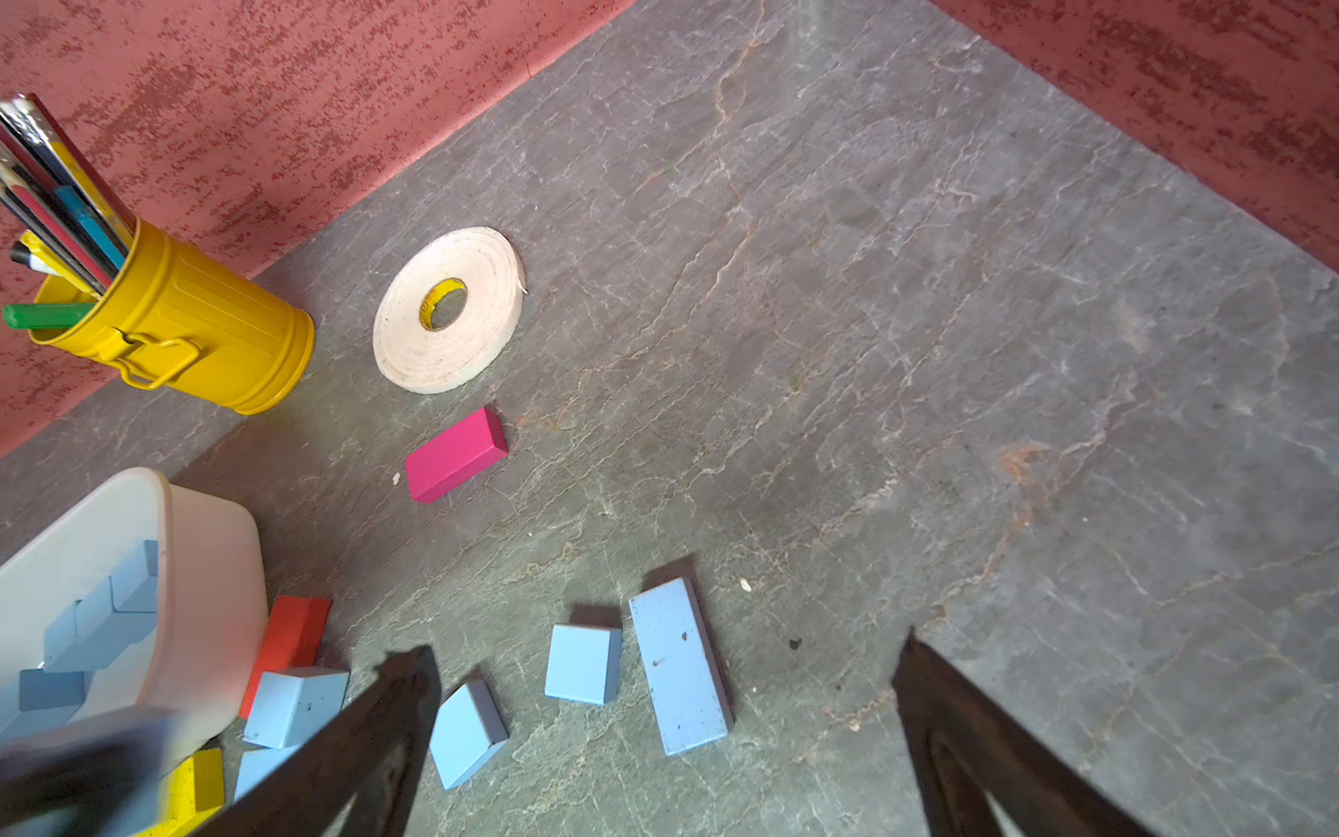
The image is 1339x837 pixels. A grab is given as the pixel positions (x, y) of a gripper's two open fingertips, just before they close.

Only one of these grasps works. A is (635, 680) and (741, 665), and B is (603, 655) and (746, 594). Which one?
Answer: A

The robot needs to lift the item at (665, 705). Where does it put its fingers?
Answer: [[633, 679], [736, 640]]

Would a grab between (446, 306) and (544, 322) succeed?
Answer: Yes

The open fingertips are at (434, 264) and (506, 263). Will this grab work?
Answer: No

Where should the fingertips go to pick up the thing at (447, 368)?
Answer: [[385, 394], [447, 316]]

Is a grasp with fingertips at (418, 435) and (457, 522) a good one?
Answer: Yes

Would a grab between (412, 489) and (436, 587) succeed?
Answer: No

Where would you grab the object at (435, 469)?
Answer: [[442, 414], [485, 507]]

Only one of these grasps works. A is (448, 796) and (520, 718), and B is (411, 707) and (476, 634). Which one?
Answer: A

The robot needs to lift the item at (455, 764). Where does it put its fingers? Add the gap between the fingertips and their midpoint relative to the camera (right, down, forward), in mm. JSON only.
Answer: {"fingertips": [[468, 660], [478, 808]], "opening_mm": 60, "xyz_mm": [-93, 148, 232]}

